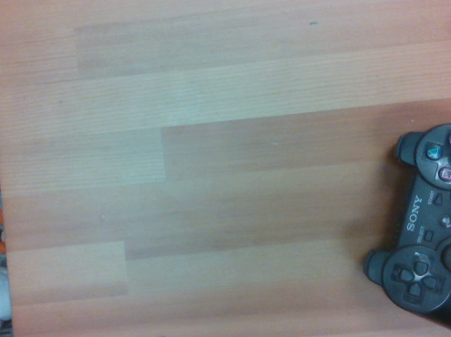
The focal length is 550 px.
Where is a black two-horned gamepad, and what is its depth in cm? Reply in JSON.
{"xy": [423, 274], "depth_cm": 37.5}
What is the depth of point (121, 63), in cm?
43.8
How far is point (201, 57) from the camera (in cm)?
43.6
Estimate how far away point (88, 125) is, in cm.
43.7
